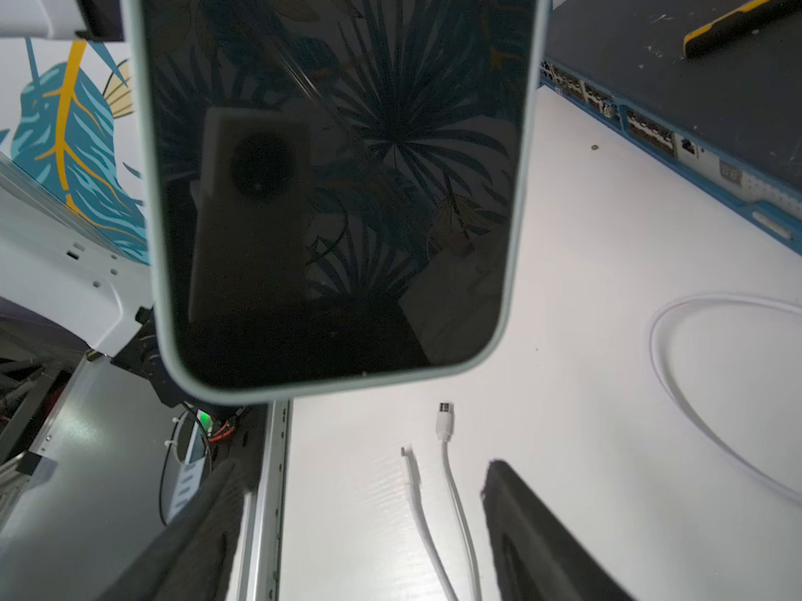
What's the forward offset of the plug at (443, 414) from the fingertips along the tool axis, in mm? 137
To center the gripper on the plug at (443, 414), go left or right? right
